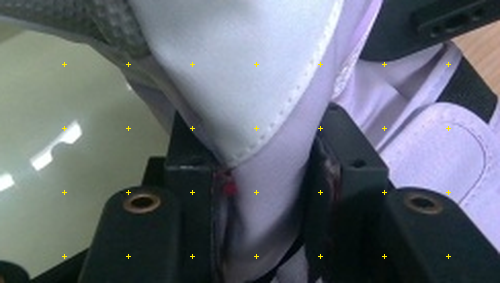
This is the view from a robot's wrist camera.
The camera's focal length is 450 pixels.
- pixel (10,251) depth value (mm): 225
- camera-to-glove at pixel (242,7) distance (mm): 69
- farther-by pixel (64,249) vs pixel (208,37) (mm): 162
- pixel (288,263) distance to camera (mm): 97
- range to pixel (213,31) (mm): 70
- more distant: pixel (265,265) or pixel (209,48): pixel (265,265)
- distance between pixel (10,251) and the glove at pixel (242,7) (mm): 214
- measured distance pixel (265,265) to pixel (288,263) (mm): 5
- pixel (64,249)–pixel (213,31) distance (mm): 201
